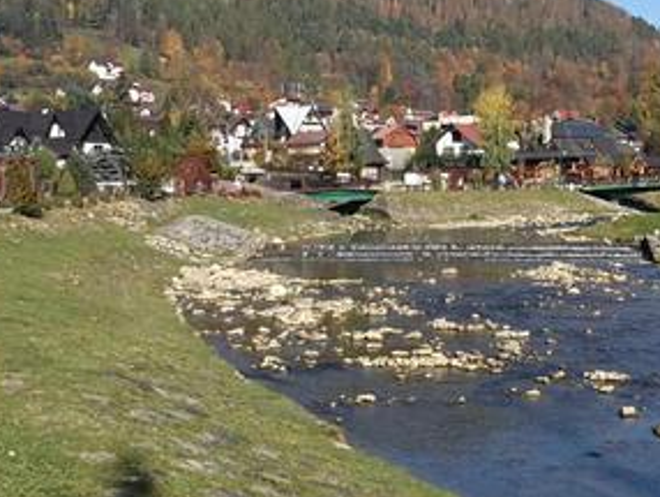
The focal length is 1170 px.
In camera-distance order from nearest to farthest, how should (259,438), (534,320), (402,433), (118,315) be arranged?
(259,438)
(402,433)
(118,315)
(534,320)

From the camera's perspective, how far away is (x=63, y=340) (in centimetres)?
2637

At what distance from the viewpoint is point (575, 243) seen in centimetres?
7545

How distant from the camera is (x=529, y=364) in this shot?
32.1m

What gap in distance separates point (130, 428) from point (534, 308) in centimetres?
2788

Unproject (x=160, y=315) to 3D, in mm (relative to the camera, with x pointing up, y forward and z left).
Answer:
(-2093, 38329, 5383)

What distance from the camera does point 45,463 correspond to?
1503 centimetres

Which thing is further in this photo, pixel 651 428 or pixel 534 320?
pixel 534 320

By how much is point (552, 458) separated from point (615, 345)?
548 inches

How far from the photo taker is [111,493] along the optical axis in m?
14.1

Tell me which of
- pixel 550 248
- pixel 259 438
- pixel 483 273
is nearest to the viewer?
pixel 259 438

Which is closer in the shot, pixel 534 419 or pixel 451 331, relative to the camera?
pixel 534 419

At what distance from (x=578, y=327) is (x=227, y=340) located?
11686mm

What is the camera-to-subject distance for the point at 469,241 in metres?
78.9

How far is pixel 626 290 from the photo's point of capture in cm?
4983

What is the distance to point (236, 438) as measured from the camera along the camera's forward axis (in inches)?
771

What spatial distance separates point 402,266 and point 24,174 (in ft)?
65.6

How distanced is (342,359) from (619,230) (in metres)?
50.1

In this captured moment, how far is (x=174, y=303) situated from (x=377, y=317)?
8.14 meters

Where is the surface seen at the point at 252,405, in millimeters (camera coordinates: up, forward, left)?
(-3065, 23729, 1499)

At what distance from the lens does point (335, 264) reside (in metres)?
64.2

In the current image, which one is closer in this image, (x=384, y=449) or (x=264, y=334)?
(x=384, y=449)

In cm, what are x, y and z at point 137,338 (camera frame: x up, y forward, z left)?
(-217, 2960, 471)
